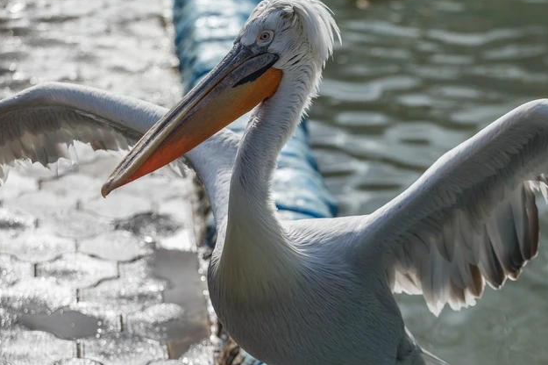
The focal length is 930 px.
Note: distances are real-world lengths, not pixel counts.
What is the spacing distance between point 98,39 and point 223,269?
169 inches

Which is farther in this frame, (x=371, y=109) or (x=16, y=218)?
(x=371, y=109)

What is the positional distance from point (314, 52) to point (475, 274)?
91cm

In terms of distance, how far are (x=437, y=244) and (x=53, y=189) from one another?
249cm

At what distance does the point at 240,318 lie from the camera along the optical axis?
2637 millimetres

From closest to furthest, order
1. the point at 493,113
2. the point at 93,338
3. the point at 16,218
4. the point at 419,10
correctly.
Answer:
the point at 93,338 < the point at 16,218 < the point at 493,113 < the point at 419,10

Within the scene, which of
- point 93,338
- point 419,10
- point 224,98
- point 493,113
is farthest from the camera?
point 419,10

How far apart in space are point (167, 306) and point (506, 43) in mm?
4558

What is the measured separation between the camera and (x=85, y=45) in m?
6.46

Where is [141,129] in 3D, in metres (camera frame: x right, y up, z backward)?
(-0.44, 0.18, -3.14)

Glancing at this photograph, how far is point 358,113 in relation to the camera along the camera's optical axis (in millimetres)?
6378

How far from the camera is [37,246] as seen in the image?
14.0ft

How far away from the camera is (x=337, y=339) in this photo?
2.67 metres

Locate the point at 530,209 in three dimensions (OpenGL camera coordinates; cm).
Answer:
(78, -8, -279)

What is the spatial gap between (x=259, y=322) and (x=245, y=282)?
125 millimetres

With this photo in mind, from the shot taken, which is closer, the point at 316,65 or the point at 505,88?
the point at 316,65

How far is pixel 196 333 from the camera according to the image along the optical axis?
3764mm

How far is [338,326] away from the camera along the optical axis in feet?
8.76

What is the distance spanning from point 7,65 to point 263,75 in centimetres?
384

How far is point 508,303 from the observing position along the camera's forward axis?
4.55 meters

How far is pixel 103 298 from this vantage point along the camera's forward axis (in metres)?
3.94

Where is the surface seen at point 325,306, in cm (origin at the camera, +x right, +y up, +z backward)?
(15, -36, -265)

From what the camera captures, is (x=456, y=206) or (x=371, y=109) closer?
(x=456, y=206)
